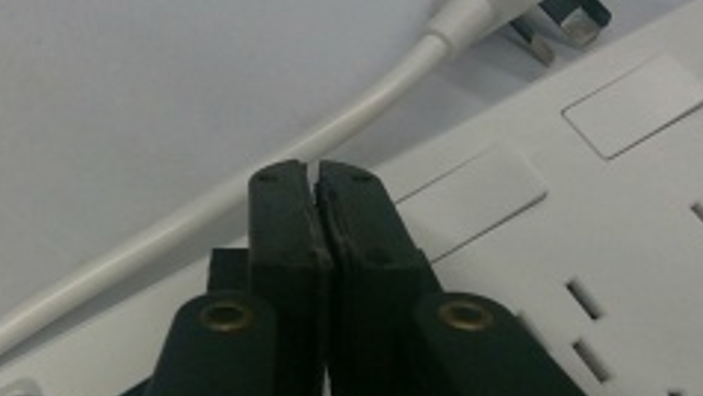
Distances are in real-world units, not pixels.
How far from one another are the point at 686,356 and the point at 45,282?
132 millimetres

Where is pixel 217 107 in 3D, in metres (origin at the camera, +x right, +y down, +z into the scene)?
(-0.036, -0.024, 0.167)

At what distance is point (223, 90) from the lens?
169 millimetres

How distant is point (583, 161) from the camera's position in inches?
5.44

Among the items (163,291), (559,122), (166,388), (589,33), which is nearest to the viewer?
(166,388)

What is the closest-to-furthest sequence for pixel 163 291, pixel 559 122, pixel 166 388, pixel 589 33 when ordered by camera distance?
pixel 166 388, pixel 163 291, pixel 559 122, pixel 589 33

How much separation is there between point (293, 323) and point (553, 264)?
0.219 ft

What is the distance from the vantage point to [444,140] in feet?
0.45

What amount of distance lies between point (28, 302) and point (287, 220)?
3.29 inches

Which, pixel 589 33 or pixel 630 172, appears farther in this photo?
pixel 589 33

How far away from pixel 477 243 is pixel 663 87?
0.06m

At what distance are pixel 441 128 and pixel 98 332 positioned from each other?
9.8cm

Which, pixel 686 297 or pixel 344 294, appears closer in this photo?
pixel 344 294

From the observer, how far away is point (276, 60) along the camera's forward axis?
17.5 cm

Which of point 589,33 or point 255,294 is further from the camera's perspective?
point 589,33

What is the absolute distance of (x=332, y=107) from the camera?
17.0 centimetres

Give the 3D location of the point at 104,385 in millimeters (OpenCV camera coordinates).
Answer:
(-45, 34, 112)

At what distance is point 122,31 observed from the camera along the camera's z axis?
0.572ft

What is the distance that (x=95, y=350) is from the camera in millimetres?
115

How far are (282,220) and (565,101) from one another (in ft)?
0.27

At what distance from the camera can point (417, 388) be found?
0.07m

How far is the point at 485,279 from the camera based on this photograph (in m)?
0.12

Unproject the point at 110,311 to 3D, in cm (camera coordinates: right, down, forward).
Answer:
(-4.6, 2.2, 11.9)
